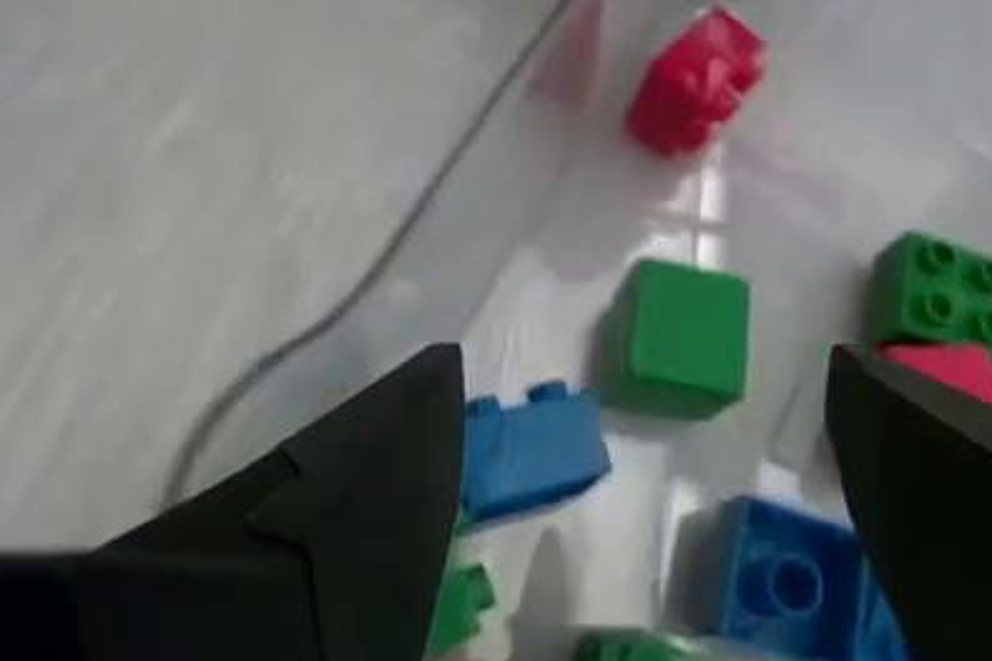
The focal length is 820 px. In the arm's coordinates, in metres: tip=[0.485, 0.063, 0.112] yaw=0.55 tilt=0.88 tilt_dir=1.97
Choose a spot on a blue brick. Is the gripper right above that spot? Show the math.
Blue brick: at (531, 446)
Going straight down, the gripper lands at: (541, 520)
Error right in the picture ≈ -0.005 m
Error up in the picture ≈ 0.013 m
Picture right, in the arm's axes = (cos(yaw), sin(yaw)) = (cos(0.55), sin(0.55)) = (0.853, 0.523)
Picture up, in the arm's axes = (-sin(yaw), cos(yaw)) = (-0.523, 0.853)
Move = error right · picture right + error up · picture up = -0.005 · (0.853, 0.523) + 0.013 · (-0.523, 0.853) = (-0.011, 0.008) m
New position = tip + move = (0.485, 0.063) + (-0.011, 0.008) = (0.474, 0.071) m
Length of the move = √((-0.011)² + 0.008²) = 0.014 m
Lined up (within 0.02 m)? 0.014 < 0.02, so yes
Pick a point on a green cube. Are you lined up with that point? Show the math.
Green cube: at (684, 333)
Going straight down, the gripper lands at: (541, 520)
Error right in the picture ≈ 0.034 m
Error up in the picture ≈ 0.046 m
Picture right, in the arm's axes = (cos(yaw), sin(yaw)) = (cos(0.55), sin(0.55)) = (0.853, 0.523)
Picture up, in the arm's axes = (-sin(yaw), cos(yaw)) = (-0.523, 0.853)
Move = error right · picture right + error up · picture up = 0.034 · (0.853, 0.523) + 0.046 · (-0.523, 0.853) = (0.005, 0.057) m
New position = tip + move = (0.485, 0.063) + (0.005, 0.057) = (0.490, 0.120) m
Length of the move = √(0.005² + 0.057²) = 0.057 m
Lined up (within 0.02 m)? 0.057 ≥ 0.02, so no
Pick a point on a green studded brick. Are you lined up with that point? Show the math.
Green studded brick: at (943, 290)
Going straight down, the gripper lands at: (541, 520)
Error right in the picture ≈ 0.111 m
Error up in the picture ≈ 0.064 m
Picture right, in the arm's axes = (cos(yaw), sin(yaw)) = (cos(0.55), sin(0.55)) = (0.853, 0.523)
Picture up, in the arm's axes = (-sin(yaw), cos(yaw)) = (-0.523, 0.853)
Move = error right · picture right + error up · picture up = 0.111 · (0.853, 0.523) + 0.064 · (-0.523, 0.853) = (0.061, 0.113) m
New position = tip + move = (0.485, 0.063) + (0.061, 0.113) = (0.546, 0.176) m
Length of the move = √(0.061² + 0.113²) = 0.128 m
Lined up (within 0.02 m)? 0.128 ≥ 0.02, so no
